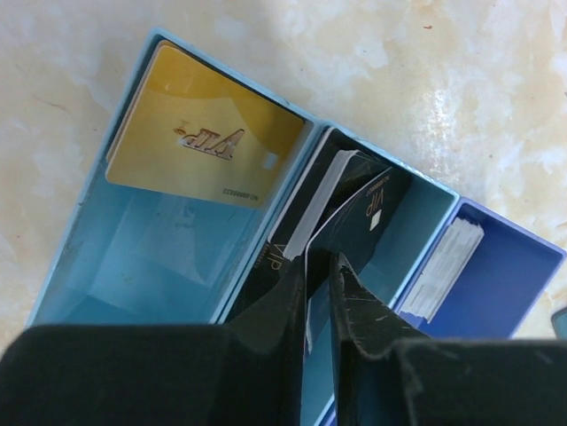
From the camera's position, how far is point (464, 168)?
243mm

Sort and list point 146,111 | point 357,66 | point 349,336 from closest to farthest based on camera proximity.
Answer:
point 349,336
point 146,111
point 357,66

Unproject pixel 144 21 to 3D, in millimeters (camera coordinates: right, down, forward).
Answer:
(-74, -102, 211)

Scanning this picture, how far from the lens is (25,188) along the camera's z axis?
23.3 cm

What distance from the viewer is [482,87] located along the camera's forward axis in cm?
22.9

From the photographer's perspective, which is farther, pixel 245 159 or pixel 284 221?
pixel 245 159

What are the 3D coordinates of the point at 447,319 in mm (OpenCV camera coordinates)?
(108, 70, 242)

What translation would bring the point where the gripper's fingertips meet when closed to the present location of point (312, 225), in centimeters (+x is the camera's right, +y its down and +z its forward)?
(-0.2, -1.4, 0.9)

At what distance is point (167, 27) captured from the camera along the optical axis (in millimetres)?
212

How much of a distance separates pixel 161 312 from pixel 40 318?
0.078 meters

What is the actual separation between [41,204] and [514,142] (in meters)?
0.297

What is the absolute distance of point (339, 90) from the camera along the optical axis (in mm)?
226

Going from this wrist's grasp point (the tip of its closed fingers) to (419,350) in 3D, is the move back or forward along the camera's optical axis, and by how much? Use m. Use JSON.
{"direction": "back", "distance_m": 0.117}

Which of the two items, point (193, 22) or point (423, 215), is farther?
point (193, 22)

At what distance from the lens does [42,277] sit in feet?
0.818

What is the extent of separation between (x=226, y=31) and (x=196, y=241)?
0.124 m

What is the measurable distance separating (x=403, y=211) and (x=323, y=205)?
0.056 meters

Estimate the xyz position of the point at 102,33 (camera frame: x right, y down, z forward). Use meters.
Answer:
(-0.096, -0.096, 0.212)

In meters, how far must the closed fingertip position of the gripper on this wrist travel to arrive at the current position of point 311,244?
0.012

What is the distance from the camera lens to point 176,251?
9.66 inches

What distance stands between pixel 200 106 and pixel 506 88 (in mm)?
193

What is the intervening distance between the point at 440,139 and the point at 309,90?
9.0 cm

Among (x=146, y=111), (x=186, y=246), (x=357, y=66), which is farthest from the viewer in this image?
(x=186, y=246)

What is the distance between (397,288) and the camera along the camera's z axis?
0.580 feet

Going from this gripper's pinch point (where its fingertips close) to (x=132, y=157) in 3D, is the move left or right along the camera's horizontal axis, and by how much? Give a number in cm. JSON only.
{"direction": "left", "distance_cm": 7.2}

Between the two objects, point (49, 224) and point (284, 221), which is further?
point (49, 224)

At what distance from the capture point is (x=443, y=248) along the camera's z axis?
0.177m
